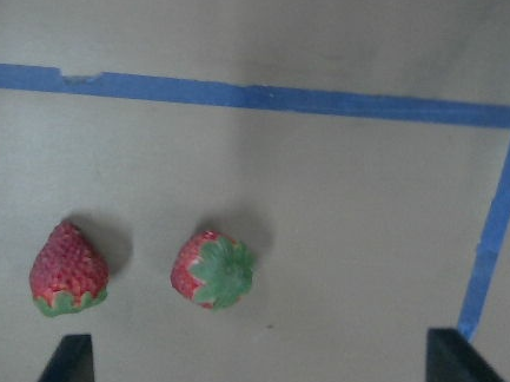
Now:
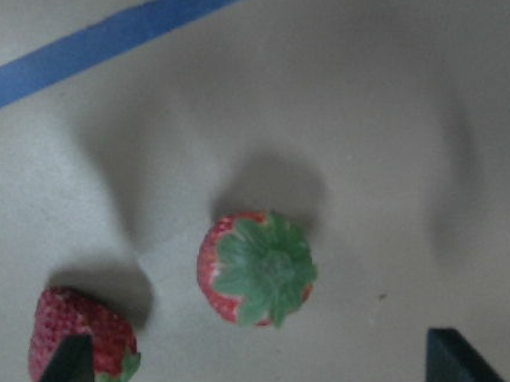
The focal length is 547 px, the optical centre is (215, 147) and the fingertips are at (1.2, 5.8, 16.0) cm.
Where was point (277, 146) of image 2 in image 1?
[258, 203]
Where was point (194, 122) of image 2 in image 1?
[221, 166]
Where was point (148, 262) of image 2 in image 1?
[139, 237]
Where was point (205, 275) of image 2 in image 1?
[185, 260]
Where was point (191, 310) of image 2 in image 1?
[148, 279]
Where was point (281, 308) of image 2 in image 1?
[222, 301]
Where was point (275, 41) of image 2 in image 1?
[292, 144]
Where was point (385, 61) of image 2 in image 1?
[346, 186]
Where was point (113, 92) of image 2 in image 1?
[185, 124]
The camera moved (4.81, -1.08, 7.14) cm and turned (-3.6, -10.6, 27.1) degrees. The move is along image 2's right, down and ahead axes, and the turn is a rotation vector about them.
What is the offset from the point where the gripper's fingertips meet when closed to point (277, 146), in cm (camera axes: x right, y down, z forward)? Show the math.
In image 1: (258, 203)
Lens distortion: small
Without the rotation = (258, 203) rotated by (3.6, 10.6, -27.1) degrees = (372, 120)
Shift in x = 372 - 277 = 95 px
Pixels from centre = 372 - 215 = 157 px
Depth = (focal length * move right - pixels from centre * move ahead) / shift = (547 * 4.81 - 157 * 7.14) / 95 = (2631.07 - 1120.98) / 95 = 1510.09 / 95 = 15.9 cm
Right of the camera = (x - centre x) * depth / focal length = (277 - 215) * 15.9 / 547 = 1.8 cm
Down from the camera = (y - centre y) * depth / focal length = (146 - 147) * 15.9 / 547 = 0.0 cm
Offset = (right, down, depth) - fingertips = (1.8, 0.0, 15.9) - (1.2, 5.8, 16.0) = (0.6, -5.8, -0.1) cm
If I closed now, would that point be between the fingertips? no
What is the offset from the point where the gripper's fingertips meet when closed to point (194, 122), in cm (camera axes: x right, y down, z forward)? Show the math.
In image 1: (221, 166)
Lens distortion: small
Without the rotation = (221, 166) rotated by (3.6, 10.6, -27.1) degrees = (320, 104)
Shift in x = 320 - 194 = 126 px
Pixels from centre = 320 - 215 = 105 px
Depth = (focal length * move right - pixels from centre * move ahead) / shift = (547 * 4.81 - 105 * 7.14) / 126 = (2631.07 - 749.7) / 126 = 1881.37 / 126 = 14.9 cm
Right of the camera = (x - centre x) * depth / focal length = (194 - 215) * 14.9 / 547 = -0.6 cm
Down from the camera = (y - centre y) * depth / focal length = (122 - 147) * 14.9 / 547 = -0.7 cm
Offset = (right, down, depth) - fingertips = (-0.6, -0.7, 14.9) - (1.2, 5.8, 16.0) = (-1.8, -6.5, -1.1) cm
If I closed now, would that point be between the fingertips? no
